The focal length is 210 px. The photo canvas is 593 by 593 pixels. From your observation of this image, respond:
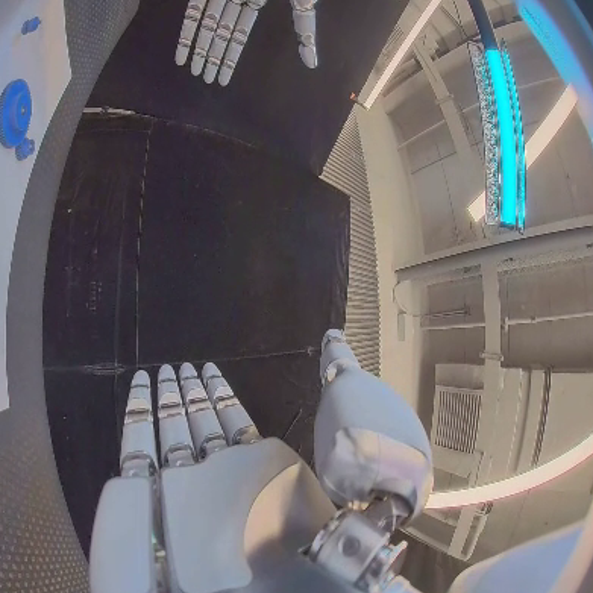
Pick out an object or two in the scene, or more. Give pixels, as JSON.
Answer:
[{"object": "gear", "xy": [14, 114]}]

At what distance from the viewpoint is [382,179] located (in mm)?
1902

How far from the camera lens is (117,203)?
551 millimetres

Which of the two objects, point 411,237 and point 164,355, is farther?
point 411,237

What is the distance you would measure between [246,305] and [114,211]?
0.62 metres

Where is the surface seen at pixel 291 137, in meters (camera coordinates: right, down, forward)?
(-0.005, -0.657, 0.954)

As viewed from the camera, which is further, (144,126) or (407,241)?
(407,241)

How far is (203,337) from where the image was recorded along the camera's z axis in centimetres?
73.5

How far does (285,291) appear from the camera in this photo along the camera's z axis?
97.0cm

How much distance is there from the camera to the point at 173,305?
67.4cm

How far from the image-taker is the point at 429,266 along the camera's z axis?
1647mm

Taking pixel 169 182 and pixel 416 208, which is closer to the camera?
pixel 169 182

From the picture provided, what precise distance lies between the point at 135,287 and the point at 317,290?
849mm

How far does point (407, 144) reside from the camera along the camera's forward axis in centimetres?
236.9

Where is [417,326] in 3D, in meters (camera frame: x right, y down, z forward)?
(1.254, 0.222, 1.929)

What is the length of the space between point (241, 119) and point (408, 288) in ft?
6.01

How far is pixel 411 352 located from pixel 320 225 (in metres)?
1.36

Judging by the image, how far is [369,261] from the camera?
1538 mm
